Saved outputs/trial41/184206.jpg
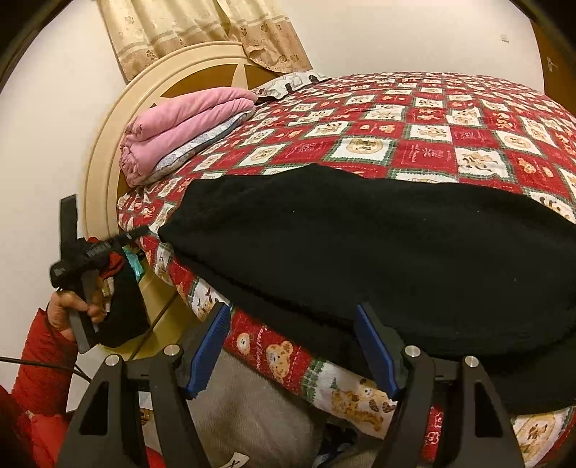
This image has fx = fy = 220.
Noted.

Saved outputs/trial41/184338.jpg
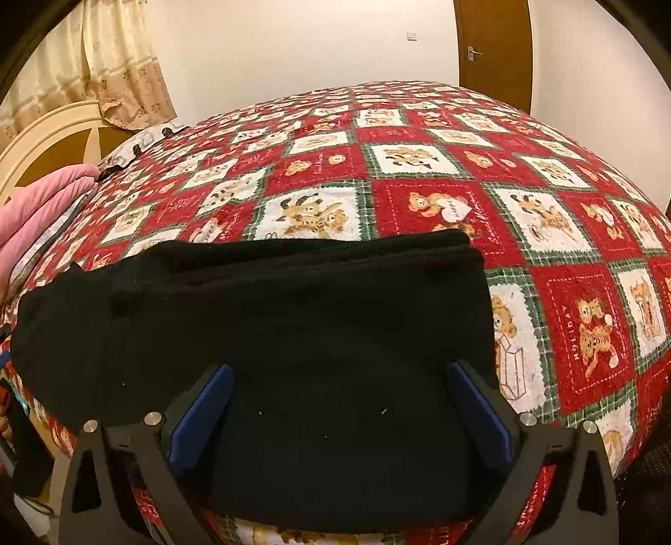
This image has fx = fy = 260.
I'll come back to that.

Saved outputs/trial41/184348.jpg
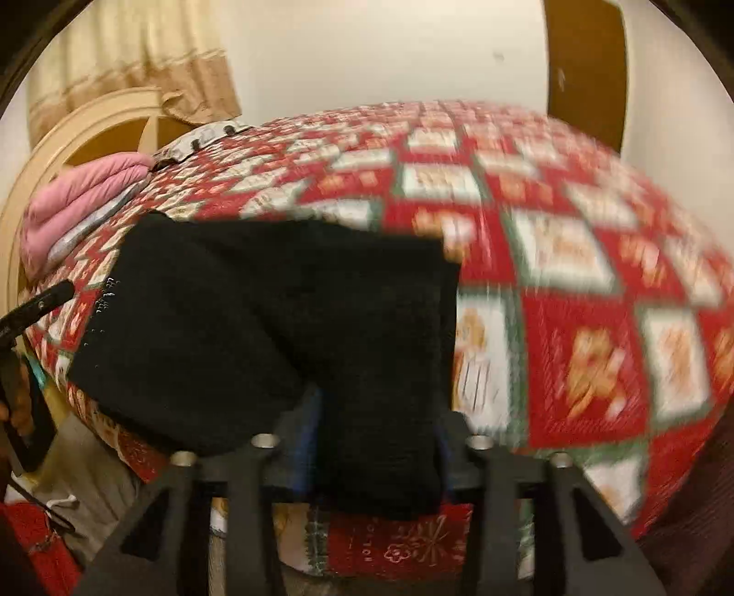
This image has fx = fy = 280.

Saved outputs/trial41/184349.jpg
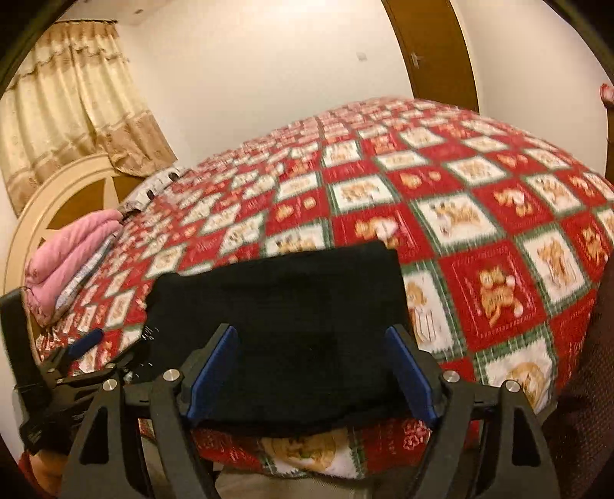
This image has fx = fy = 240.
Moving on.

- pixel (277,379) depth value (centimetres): 15.0
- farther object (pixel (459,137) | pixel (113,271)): pixel (113,271)
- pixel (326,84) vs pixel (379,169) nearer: pixel (379,169)
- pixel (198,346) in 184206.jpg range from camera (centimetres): 7.5
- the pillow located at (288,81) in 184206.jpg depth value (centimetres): 97.2
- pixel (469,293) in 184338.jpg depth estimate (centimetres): 11.2
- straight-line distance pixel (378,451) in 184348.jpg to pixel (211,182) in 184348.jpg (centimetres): 52.4
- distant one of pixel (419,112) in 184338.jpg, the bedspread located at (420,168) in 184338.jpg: pixel (419,112) in 184338.jpg
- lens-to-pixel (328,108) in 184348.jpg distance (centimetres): 182.2
